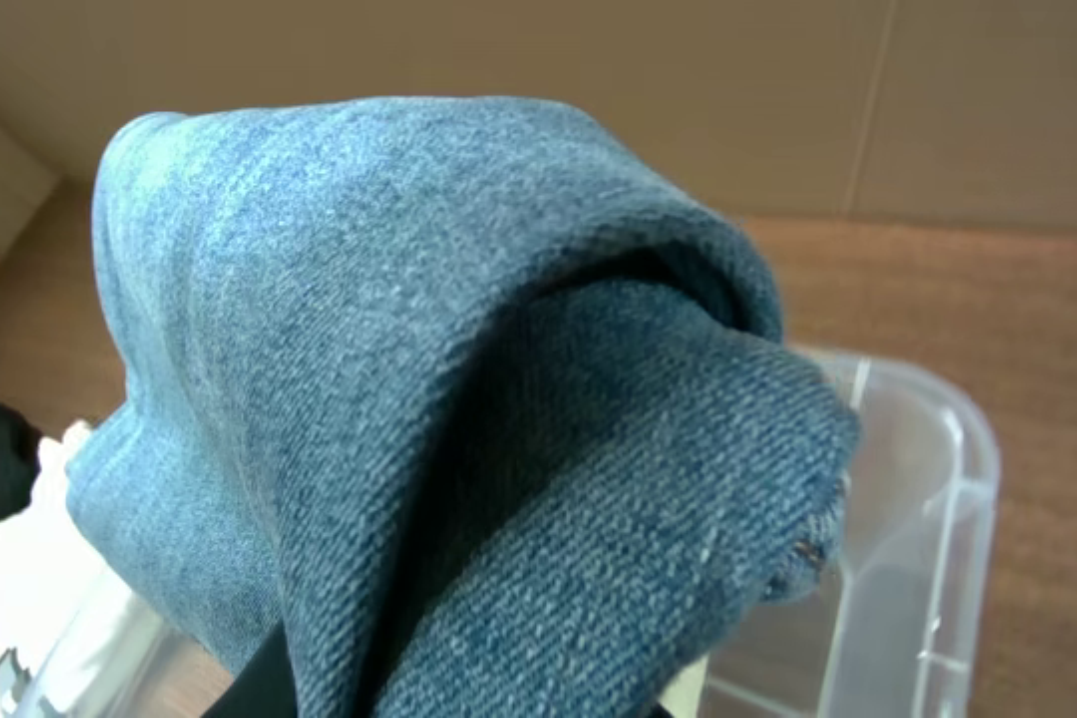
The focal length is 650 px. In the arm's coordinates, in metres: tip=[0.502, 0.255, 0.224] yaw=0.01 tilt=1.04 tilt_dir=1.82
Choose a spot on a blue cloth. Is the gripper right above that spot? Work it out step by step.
Blue cloth: at (473, 447)
Going straight down, the gripper lands at: (445, 594)
Gap right in the image ≈ 0.016 m
Gap up in the image ≈ 0.007 m
Image right, in the arm's axes = (cos(yaw), sin(yaw)) = (cos(0.01), sin(0.01)) = (1.000, 0.010)
Image up, in the arm's axes = (-sin(yaw), cos(yaw)) = (-0.010, 1.000)
Move = gap right × image right + gap up × image up = 0.016 × (1.000, 0.010) + 0.007 × (-0.010, 1.000) = (0.016, 0.007) m
Goal = tip + move = (0.502, 0.255) + (0.016, 0.007) = (0.518, 0.262) m
Length of the move = √(0.016² + 0.007²) = 0.017 m
Lined up (within 0.02 m)? 0.017 < 0.02, so yes
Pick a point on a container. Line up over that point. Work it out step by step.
Container: at (848, 655)
Going straight down, the gripper lands at: (445, 594)
Gap right in the image ≈ 0.082 m
Gap up in the image ≈ 0.017 m, ignoring height (the point only appears below the landing spot because of the viewpoint)
Image right, in the arm's axes = (cos(yaw), sin(yaw)) = (cos(0.01), sin(0.01)) = (1.000, 0.010)
Image up, in the arm's axes = (-sin(yaw), cos(yaw)) = (-0.010, 1.000)
Move = gap right × image right + gap up × image up = 0.082 × (1.000, 0.010) + 0.017 × (-0.010, 1.000) = (0.082, 0.018) m
Goal = tip + move = (0.502, 0.255) + (0.082, 0.018) = (0.584, 0.273) m
Length of the move = √(0.082² + 0.018²) = 0.084 m
Lined up to begin with (within 0.02 m)? 0.084 ≥ 0.02, so no
